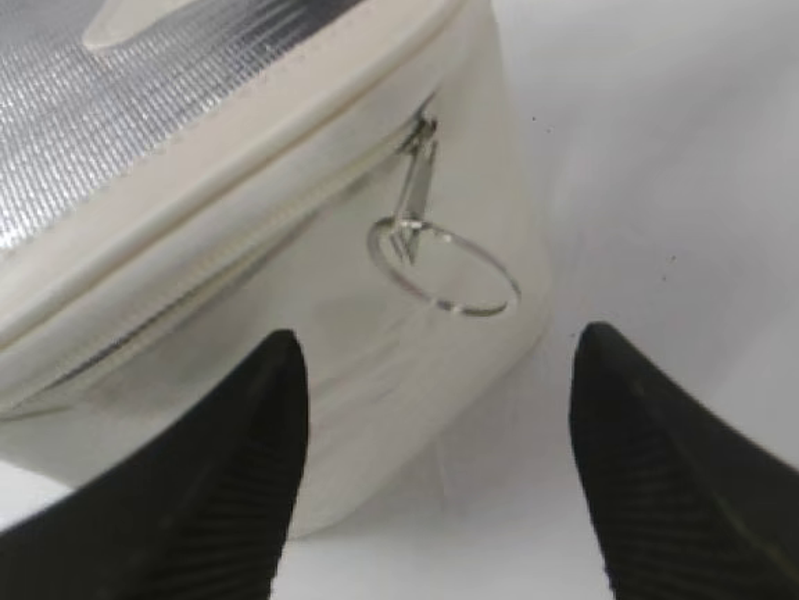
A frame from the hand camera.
How far are the gripper fingertips from the silver slider at (418, 163), in cm? -> 4.5
Robot, is the zipper at (265, 231) under 9cm from your finger tips? -> yes
